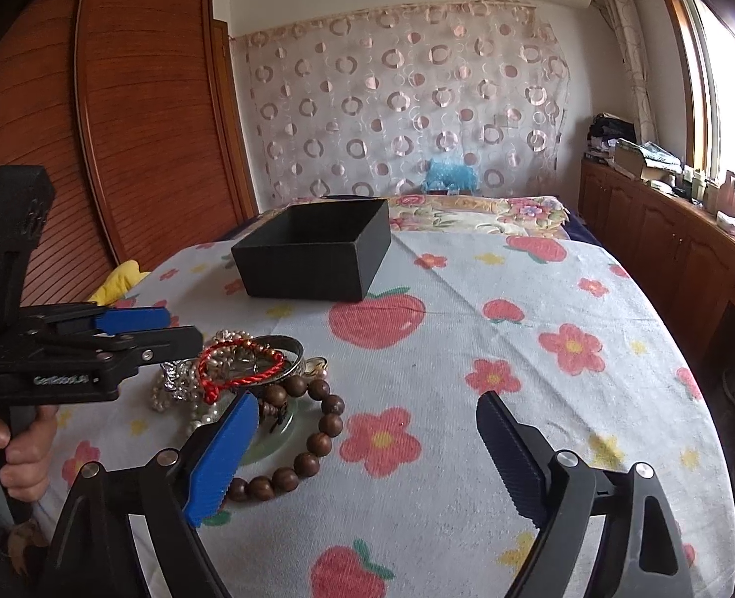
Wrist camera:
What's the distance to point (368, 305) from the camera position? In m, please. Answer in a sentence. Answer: Looking through the camera, point (368, 305) is about 0.26 m away.
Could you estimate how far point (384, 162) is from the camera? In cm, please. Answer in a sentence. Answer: Seen from the camera, point (384, 162) lies at a depth of 200 cm.
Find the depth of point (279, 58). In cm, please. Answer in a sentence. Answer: Relative to the camera, point (279, 58) sits at a depth of 164 cm.
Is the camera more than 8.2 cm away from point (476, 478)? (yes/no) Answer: yes
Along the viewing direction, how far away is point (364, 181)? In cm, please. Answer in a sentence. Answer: From where the picture was taken, point (364, 181) is about 210 cm away.
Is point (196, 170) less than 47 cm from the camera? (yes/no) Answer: no
